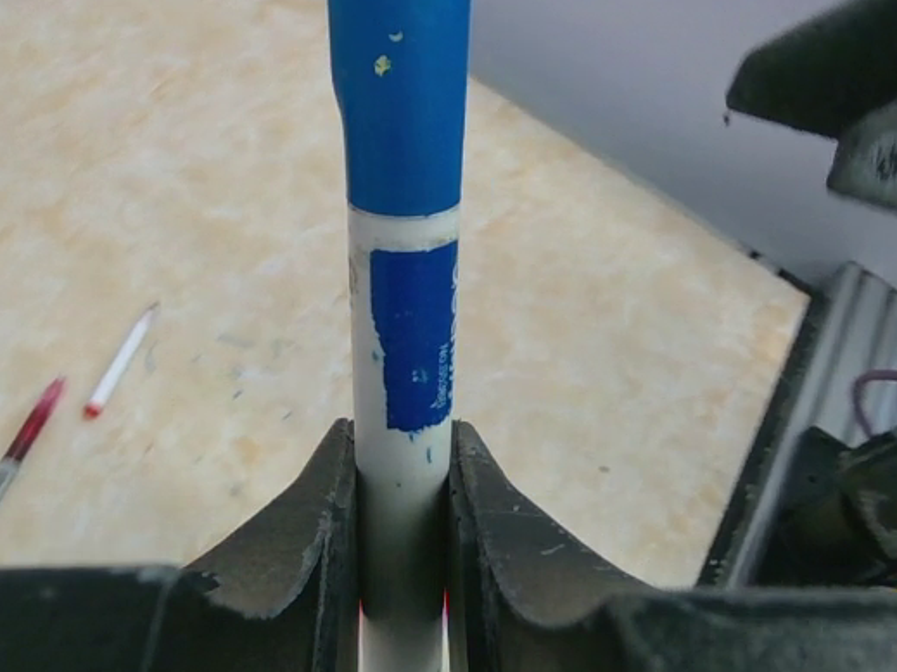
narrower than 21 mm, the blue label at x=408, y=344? yes
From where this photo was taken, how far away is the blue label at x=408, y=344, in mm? It's roughly 99 mm from the lens.
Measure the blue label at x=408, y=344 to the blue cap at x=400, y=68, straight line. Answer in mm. 35 mm or so.
